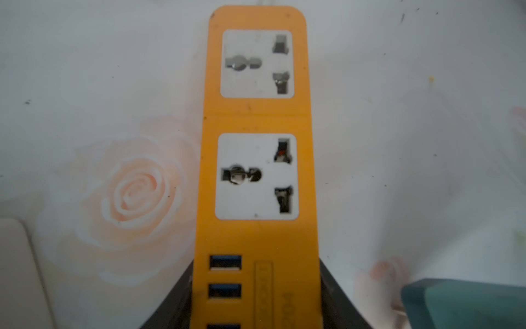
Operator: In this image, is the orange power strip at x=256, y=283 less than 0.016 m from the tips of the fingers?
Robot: no
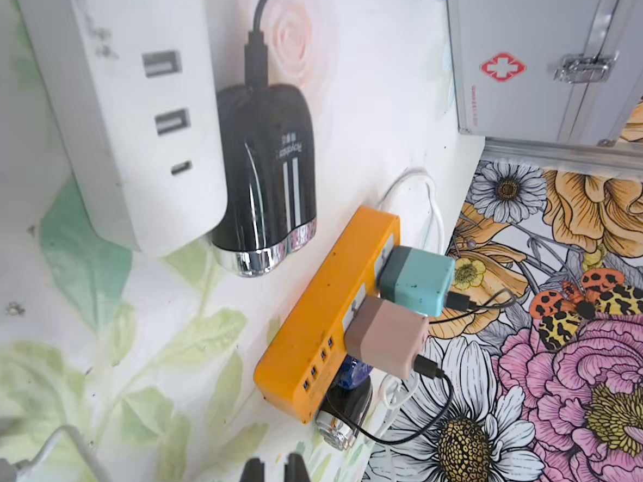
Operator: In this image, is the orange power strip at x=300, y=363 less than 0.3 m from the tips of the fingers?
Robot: yes
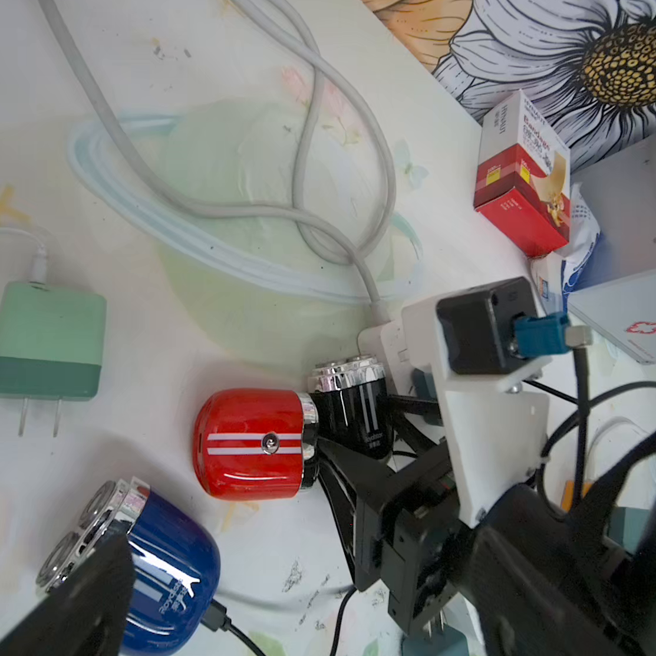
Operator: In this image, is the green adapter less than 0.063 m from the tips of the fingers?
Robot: no
